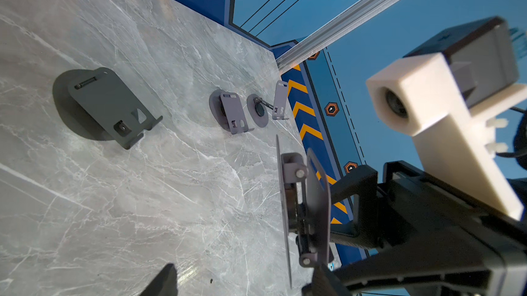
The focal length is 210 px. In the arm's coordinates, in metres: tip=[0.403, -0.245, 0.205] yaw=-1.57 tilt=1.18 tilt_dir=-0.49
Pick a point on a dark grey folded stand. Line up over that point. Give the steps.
Dark grey folded stand: pixel (101, 104)
Where the gripper would land: (103, 274)
Gap right in the picture ≈ -0.054 m
Gap up in the picture ≈ 0.152 m
Picture right, in the arm's axes = (cos(yaw), sin(yaw)) = (cos(-1.57), sin(-1.57)) = (0.001, -1.000)
Picture up, in the arm's axes = (-sin(yaw), cos(yaw)) = (1.000, 0.001)
Move = gap right * picture right + gap up * picture up = -0.054 * (0.001, -1.000) + 0.152 * (1.000, 0.001) = (0.152, 0.054) m
Target = tip + move = (0.403, -0.245) + (0.152, 0.054) = (0.555, -0.191) m
Length of the move = sqrt(0.152^2 + 0.054^2) = 0.161 m
Lined up already (within 0.02 m)? 0.161 >= 0.02, so no
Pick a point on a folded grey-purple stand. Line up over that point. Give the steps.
Folded grey-purple stand: pixel (232, 113)
Where the gripper would land: (103, 274)
Gap right in the picture ≈ 0.141 m
Gap up in the picture ≈ 0.259 m
Picture right, in the arm's axes = (cos(yaw), sin(yaw)) = (cos(-1.57), sin(-1.57)) = (0.001, -1.000)
Picture up, in the arm's axes = (-sin(yaw), cos(yaw)) = (1.000, 0.001)
Move = gap right * picture right + gap up * picture up = 0.141 * (0.001, -1.000) + 0.259 * (1.000, 0.001) = (0.259, -0.141) m
Target = tip + move = (0.403, -0.245) + (0.259, -0.141) = (0.662, -0.386) m
Length of the move = sqrt(0.259^2 + (-0.141)^2) = 0.295 m
Lined up already (within 0.02 m)? 0.295 >= 0.02, so no
